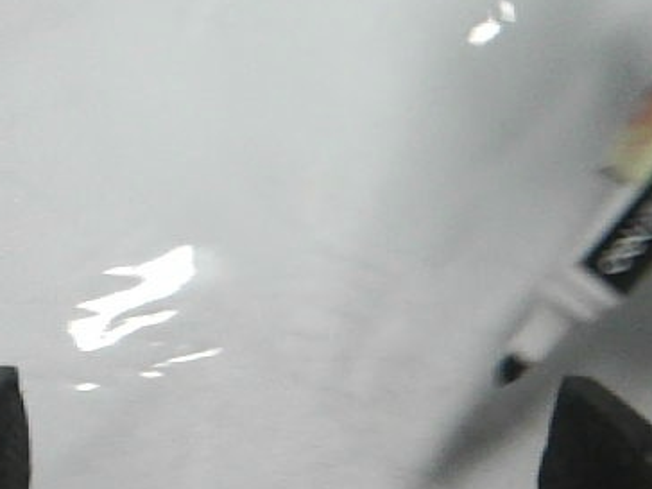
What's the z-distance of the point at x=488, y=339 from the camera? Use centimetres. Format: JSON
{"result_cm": 24.9}
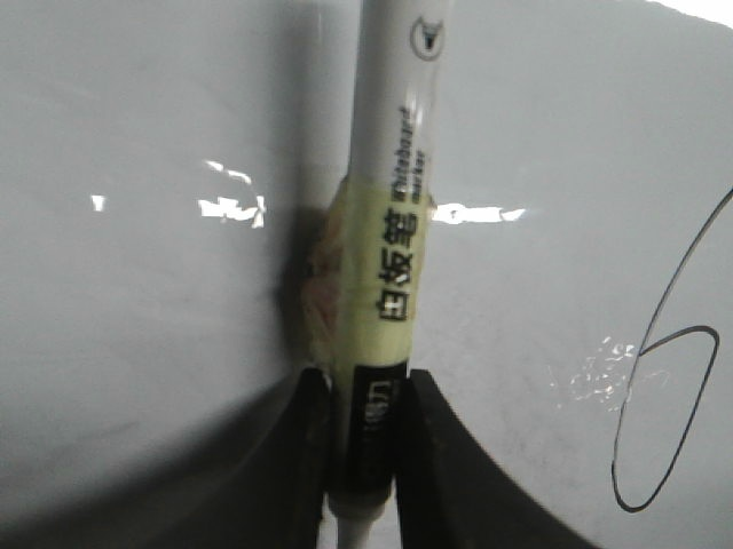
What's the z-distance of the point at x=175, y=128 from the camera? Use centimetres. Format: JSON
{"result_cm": 10.2}
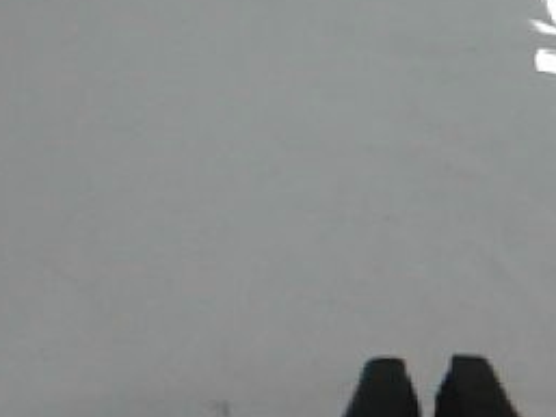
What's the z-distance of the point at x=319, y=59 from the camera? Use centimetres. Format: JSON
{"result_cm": 22.2}
